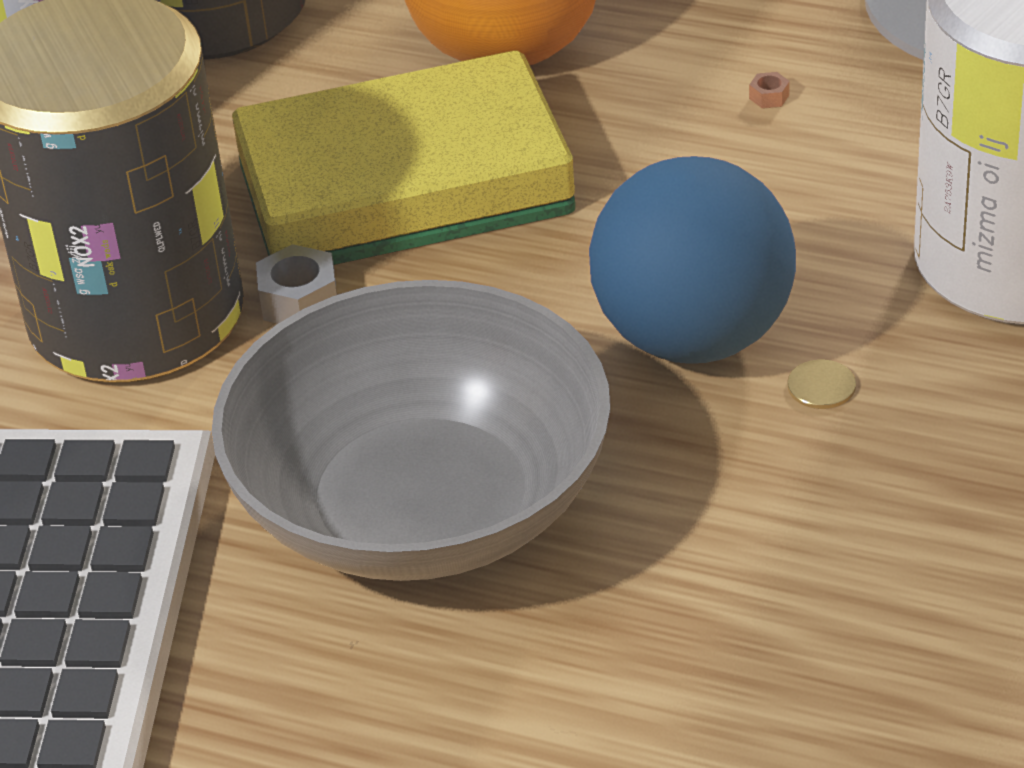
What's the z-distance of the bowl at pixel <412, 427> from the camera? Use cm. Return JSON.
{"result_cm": 82.7}
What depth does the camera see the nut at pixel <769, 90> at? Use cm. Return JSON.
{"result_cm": 94.4}
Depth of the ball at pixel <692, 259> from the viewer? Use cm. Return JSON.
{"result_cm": 80.1}
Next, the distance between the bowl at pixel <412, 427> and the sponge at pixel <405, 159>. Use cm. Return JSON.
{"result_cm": 11.5}
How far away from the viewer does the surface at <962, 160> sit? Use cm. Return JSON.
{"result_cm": 81.4}
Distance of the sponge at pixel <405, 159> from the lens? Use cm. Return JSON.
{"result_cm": 89.7}
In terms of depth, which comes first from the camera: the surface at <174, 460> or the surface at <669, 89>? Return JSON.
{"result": "surface at <174, 460>"}
